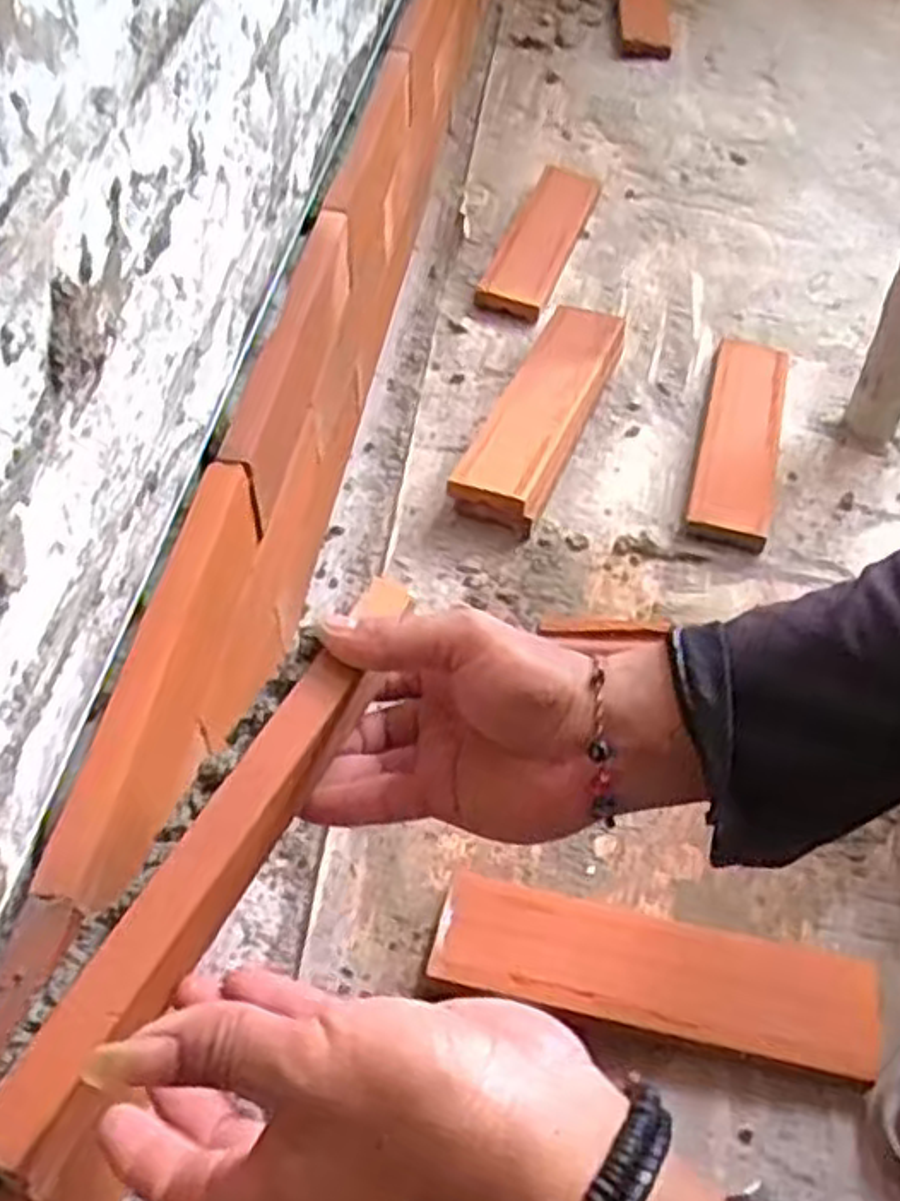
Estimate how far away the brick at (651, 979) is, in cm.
53.4
